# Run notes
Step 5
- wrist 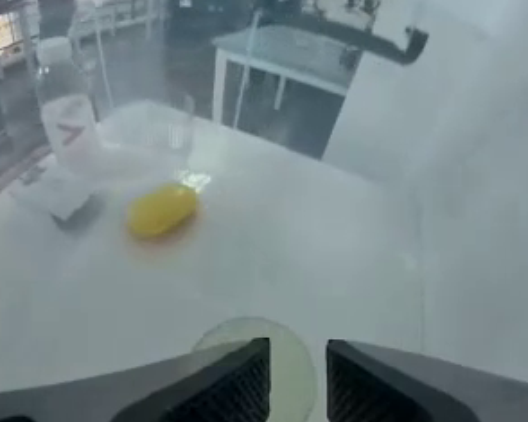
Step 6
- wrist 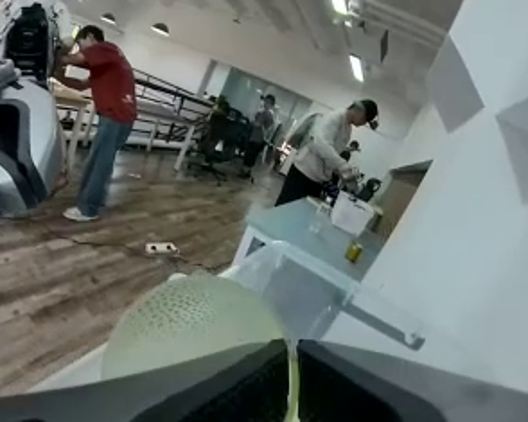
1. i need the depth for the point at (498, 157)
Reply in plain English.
About 0.485 meters.
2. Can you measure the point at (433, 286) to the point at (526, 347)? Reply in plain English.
Roughly 0.303 meters.
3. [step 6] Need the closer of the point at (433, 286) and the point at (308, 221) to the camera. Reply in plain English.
The nearer one is the point at (433, 286).
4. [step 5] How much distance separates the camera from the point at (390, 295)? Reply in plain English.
That's 0.357 meters.
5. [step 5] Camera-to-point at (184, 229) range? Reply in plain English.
The camera is 0.362 meters from the point at (184, 229).
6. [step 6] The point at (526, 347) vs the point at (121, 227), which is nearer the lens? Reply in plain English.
The point at (526, 347) is closer.
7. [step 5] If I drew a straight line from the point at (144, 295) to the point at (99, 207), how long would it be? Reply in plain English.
Estimated: 0.145 meters.
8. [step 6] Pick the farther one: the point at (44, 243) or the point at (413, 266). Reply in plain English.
The more distant is the point at (44, 243).
